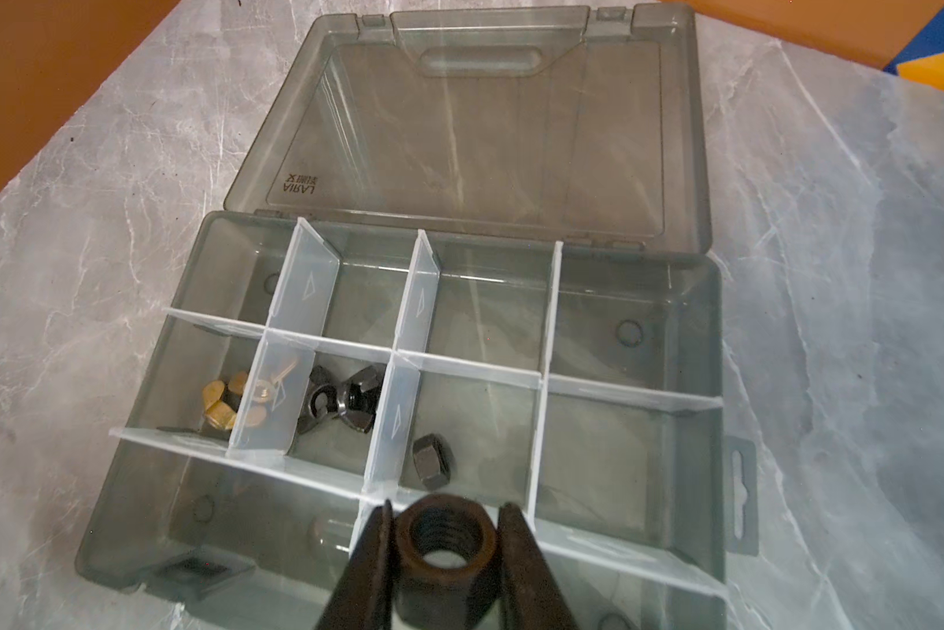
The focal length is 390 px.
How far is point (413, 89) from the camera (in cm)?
31.3
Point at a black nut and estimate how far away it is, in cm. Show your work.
Pixel: (442, 599)
Edges: (399, 565), (499, 565)
Size in the image = 499 - 399 = 100 px
Actual size ≈ 1.9 cm
Depth = focal length * actual size / size in the image = 390 * 1.9 / 100 = 7.4 cm
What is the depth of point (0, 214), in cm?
36.1
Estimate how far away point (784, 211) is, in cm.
23.5
